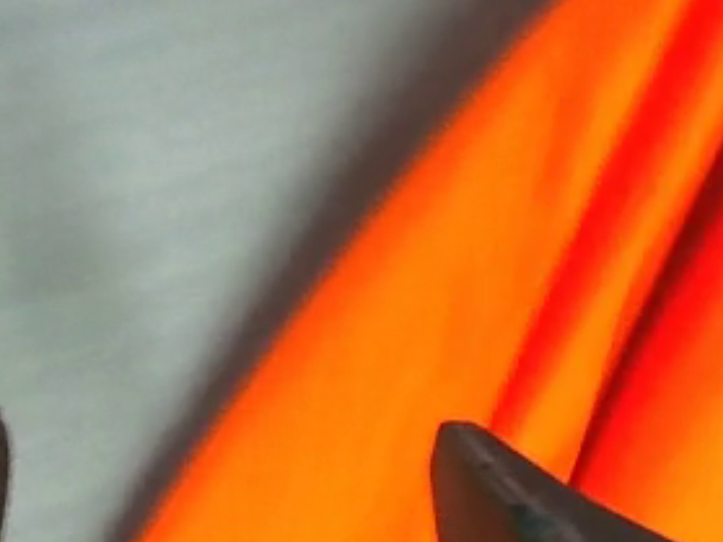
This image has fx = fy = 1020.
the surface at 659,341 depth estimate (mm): 324
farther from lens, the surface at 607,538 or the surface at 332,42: surface at 332,42
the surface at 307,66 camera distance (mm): 293
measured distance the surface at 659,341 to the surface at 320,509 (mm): 119
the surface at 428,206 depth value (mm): 292
